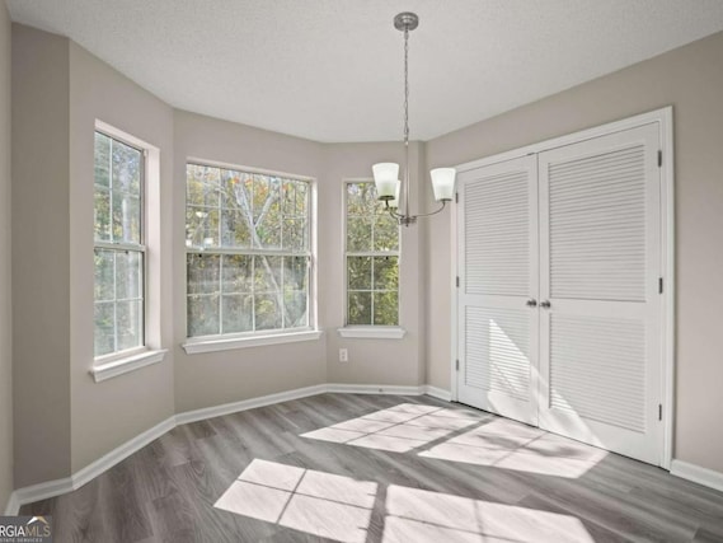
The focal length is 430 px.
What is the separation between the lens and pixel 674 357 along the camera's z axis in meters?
2.56

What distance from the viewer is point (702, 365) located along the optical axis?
244cm

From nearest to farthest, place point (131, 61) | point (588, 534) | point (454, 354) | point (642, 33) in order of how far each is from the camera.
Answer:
point (588, 534), point (642, 33), point (131, 61), point (454, 354)

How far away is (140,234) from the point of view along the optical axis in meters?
3.34

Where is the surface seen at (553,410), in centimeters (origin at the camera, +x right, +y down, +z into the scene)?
(146, 106, 322)

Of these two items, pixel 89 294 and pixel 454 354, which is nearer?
pixel 89 294

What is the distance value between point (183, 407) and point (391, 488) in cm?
202

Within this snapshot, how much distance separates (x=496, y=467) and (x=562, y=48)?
260 centimetres

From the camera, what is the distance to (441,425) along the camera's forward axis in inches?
135

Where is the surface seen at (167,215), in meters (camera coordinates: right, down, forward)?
(-1.54, -0.44, 3.46)

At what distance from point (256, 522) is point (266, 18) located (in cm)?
258

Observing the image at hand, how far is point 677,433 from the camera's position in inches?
100

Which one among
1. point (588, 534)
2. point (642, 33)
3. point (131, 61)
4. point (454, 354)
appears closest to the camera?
point (588, 534)

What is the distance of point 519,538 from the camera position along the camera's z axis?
1.98 metres

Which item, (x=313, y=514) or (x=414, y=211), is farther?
(x=414, y=211)

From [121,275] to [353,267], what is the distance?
2.10 metres

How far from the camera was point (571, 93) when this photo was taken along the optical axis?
3094 millimetres

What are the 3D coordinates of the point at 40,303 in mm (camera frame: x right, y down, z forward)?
(-1784, 177, 2458)

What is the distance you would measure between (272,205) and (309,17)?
83.2 inches

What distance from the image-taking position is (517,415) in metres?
3.49

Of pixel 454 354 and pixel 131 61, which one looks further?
pixel 454 354

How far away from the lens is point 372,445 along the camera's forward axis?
3056mm

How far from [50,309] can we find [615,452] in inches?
143
